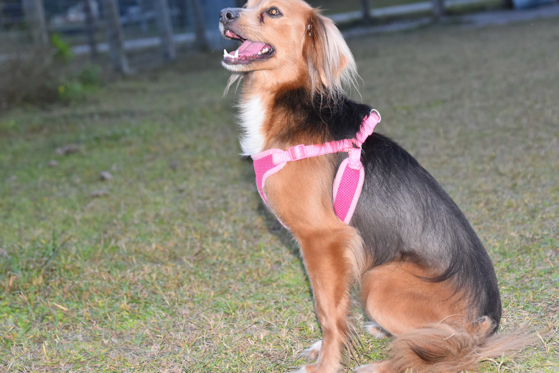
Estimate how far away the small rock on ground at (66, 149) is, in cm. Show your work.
Endpoints: (55, 152), (79, 146)
Physical size ≈ 28.1 cm
Apparent size = √((79 - 55)² + (152 - 146)²) = 25 px
Focal length ≈ 540 px
Depth = focal length · physical size / apparent size = 540 · 28.1 / 25 = 607.0 cm
